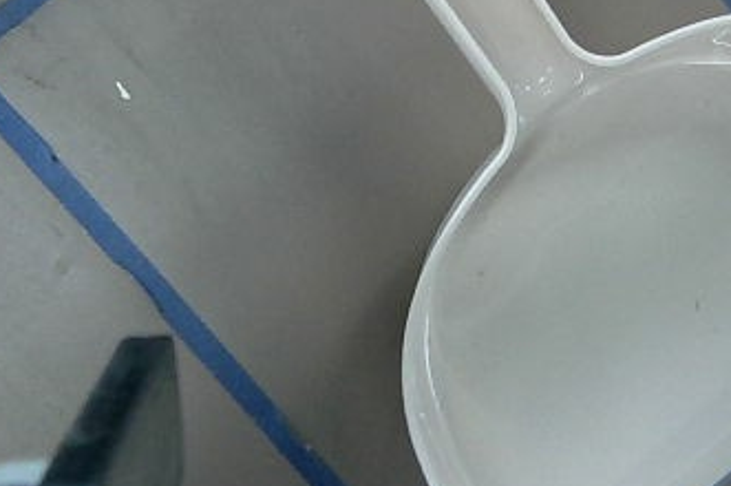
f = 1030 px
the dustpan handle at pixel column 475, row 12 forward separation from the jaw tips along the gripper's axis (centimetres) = 18.3
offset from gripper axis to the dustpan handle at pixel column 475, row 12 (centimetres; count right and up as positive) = [0.5, 2.8]
